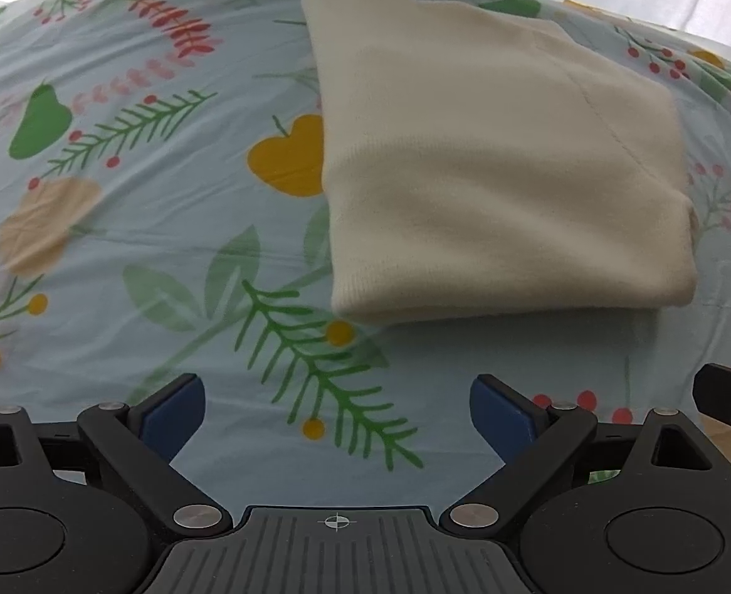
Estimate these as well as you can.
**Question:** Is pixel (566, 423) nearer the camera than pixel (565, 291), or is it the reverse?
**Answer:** Pixel (566, 423)

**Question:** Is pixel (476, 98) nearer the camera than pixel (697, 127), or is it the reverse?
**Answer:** Pixel (476, 98)

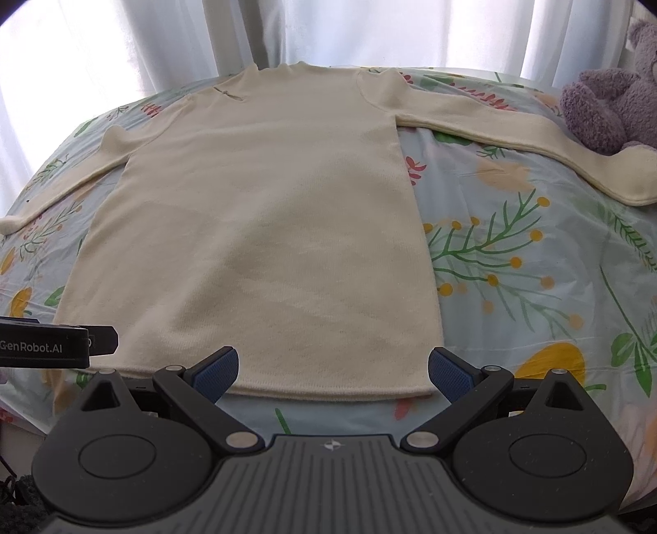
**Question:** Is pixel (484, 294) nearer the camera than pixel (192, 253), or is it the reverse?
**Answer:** Pixel (484, 294)

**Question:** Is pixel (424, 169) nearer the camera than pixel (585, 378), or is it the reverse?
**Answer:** Pixel (585, 378)

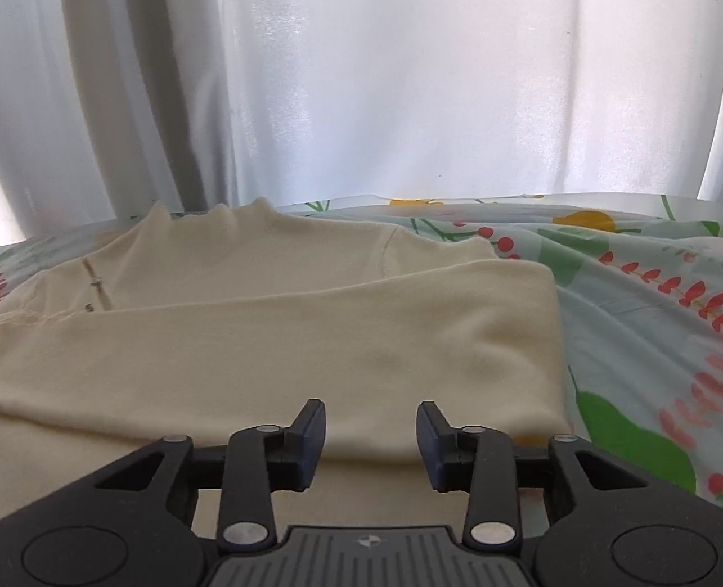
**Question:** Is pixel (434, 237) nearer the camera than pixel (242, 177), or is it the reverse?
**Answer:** Pixel (434, 237)

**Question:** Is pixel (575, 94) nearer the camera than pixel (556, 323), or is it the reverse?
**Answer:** Pixel (556, 323)

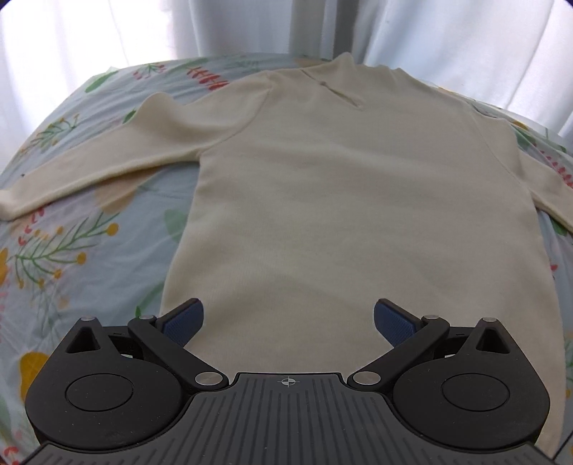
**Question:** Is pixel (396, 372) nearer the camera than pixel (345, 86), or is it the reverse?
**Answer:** Pixel (396, 372)

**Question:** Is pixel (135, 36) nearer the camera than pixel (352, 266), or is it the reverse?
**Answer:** Pixel (352, 266)

